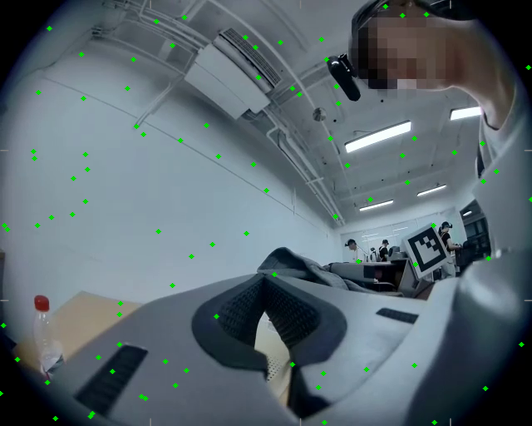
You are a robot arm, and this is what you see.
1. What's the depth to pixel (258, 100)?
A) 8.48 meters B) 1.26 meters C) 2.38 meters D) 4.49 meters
B
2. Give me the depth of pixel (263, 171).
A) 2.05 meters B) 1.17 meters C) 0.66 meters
A
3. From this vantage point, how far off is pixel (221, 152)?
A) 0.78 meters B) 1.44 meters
B
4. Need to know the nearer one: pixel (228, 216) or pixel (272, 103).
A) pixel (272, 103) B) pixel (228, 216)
B
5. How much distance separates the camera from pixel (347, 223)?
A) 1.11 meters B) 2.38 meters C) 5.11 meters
C
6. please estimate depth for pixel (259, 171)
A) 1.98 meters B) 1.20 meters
A
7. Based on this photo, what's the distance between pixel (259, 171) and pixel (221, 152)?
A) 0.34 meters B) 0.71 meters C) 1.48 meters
B
